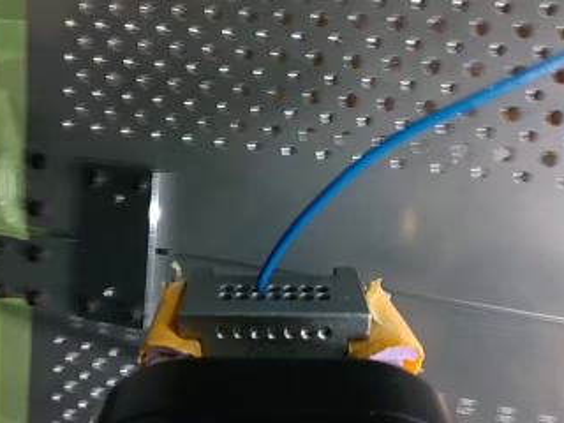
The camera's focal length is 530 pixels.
please estimate depth for point (25, 328)
Roughly is fine. Spell it out.
Thirty-five centimetres.

If I'm looking through this camera, how far away is point (448, 222)? Roughly is fine. Spell it out.
Twenty-eight centimetres.

Depth reading at point (275, 145)? Roughly is fine. Spell it out.
Thirty centimetres.

What's the distance from my viewpoint to point (408, 194)? Roughly is fine. Spell it out.
Twenty-eight centimetres.

Could you estimate how far point (400, 81) is from the camera? Roughly is fine. Spell it out.
Twenty-eight centimetres.

i need the depth for point (406, 150)
Roughly is fine. Spell it out.
Twenty-eight centimetres.

